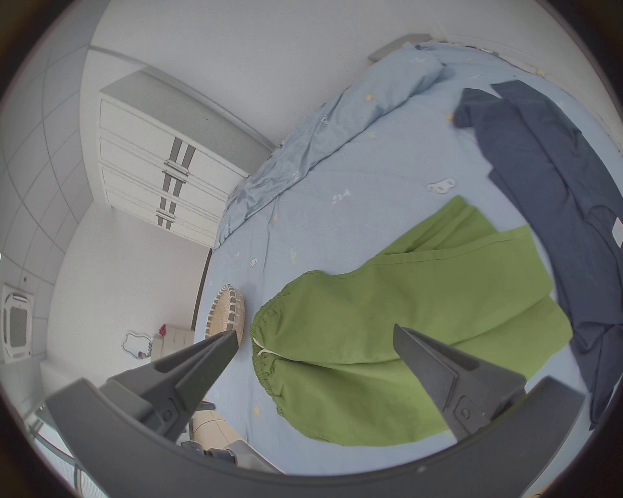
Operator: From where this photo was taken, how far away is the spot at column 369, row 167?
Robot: 37 cm
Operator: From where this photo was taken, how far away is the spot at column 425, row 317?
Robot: 17 cm
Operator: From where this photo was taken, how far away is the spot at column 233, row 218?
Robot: 94 cm
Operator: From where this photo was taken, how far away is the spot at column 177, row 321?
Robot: 242 cm
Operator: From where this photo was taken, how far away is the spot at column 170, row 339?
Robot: 210 cm
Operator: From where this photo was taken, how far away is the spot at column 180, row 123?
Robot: 85 cm
